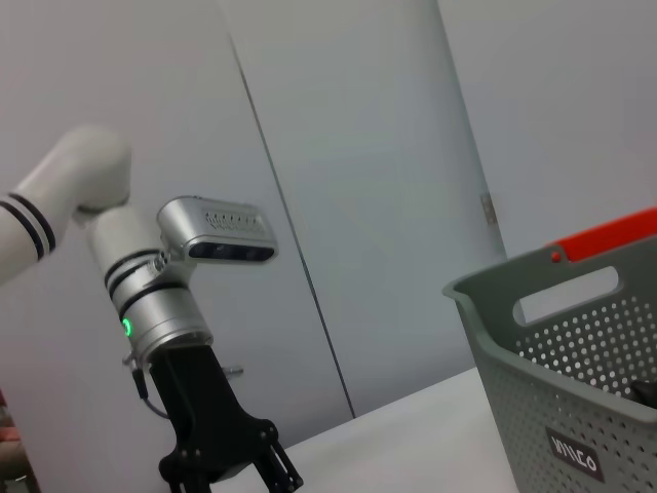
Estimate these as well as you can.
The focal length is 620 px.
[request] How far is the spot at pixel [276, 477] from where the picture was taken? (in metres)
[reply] Roughly 0.498 m from the viewpoint.
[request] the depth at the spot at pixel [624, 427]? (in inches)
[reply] The spot at pixel [624, 427] sits about 13.0 in away.
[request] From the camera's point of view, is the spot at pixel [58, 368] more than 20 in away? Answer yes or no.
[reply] Yes
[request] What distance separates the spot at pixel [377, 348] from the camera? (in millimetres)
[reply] It's about 891 mm away.
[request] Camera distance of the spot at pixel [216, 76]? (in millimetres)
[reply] 814 mm.
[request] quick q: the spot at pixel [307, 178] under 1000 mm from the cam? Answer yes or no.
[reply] Yes
